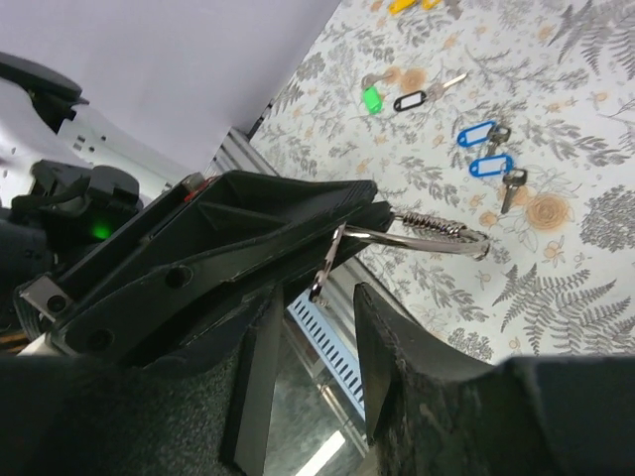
Is the spot at pixel 206,454 or is the spot at pixel 250,168 the farther one from the camera?
the spot at pixel 250,168

Is the spot at pixel 284,324 or is the spot at pixel 563,91 the farther one from the camera?
the spot at pixel 284,324

Is the spot at pixel 497,290 or is the spot at pixel 193,159 the farther one from the camera?
the spot at pixel 193,159

